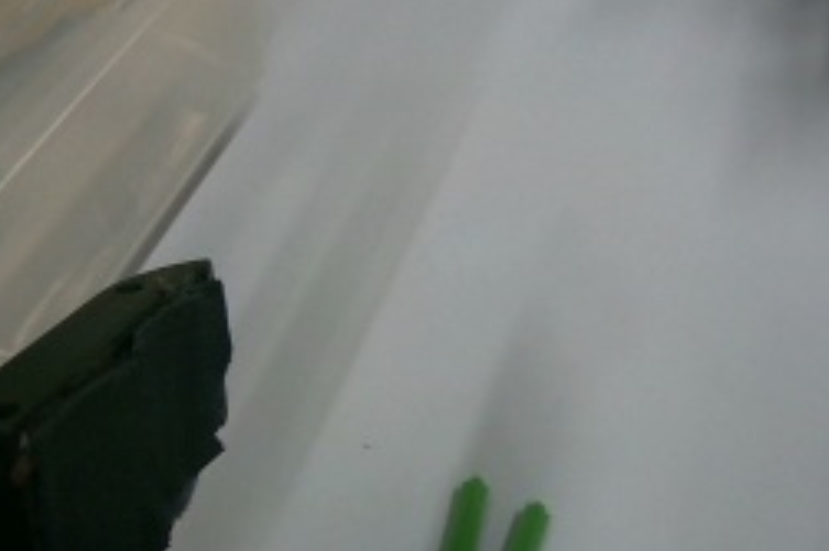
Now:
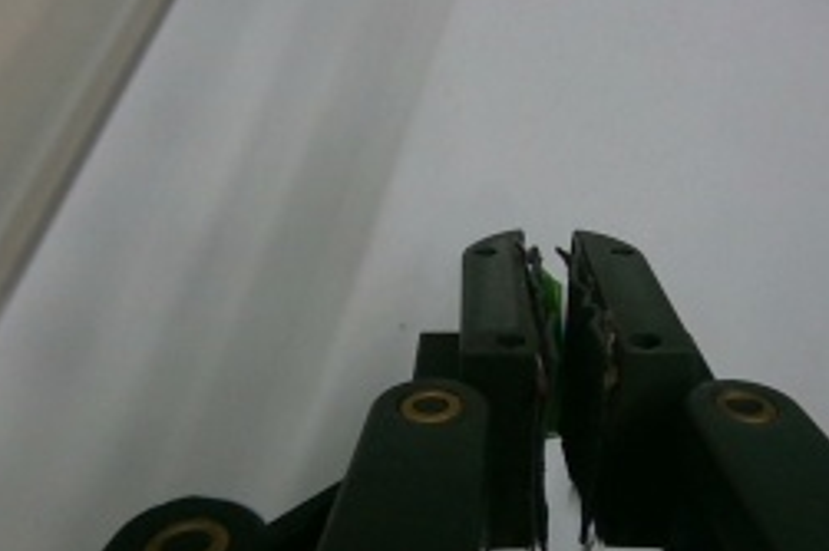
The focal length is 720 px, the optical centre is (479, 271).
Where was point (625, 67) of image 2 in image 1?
[569, 253]
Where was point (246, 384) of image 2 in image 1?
[235, 478]
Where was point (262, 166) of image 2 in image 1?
[272, 302]
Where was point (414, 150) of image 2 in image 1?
[393, 302]
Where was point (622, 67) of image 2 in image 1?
[566, 253]
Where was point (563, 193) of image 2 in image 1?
[506, 350]
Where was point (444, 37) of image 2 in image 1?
[428, 213]
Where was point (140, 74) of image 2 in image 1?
[186, 216]
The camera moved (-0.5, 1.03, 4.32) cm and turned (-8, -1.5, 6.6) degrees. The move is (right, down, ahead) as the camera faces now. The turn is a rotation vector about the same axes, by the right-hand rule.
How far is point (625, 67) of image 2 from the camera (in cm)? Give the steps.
Match in image 1: (569, 253)
Lens distortion: small
Without the rotation = (569, 253) rotated by (8, 1.5, -6.6) degrees = (581, 140)
Disparity in y = 140 - 67 = 73 px
Pixels from centre = 140 - 271 = -131 px
Depth = (focal length * move down - pixels from centre * move ahead) / disparity = (720 * 1.03 - (-131) * 4.32) / 73 = (741.6 - (-565.92)) / 73 = 1307.52 / 73 = 17.9 cm
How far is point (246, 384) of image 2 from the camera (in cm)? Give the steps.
Match in image 1: (235, 478)
Lens distortion: small
Without the rotation = (235, 478) rotated by (8, 1.5, -6.6) degrees = (282, 396)
Disparity in x = 282 - 246 = 36 px
Pixels from centre = 282 - 479 = -197 px
Depth = (focal length * move right - pixels from centre * move ahead) / disparity = (720 * (-0.5) - (-197) * 4.32) / 36 = (-360 - (-851.04)) / 36 = 491.04 / 36 = 13.6 cm
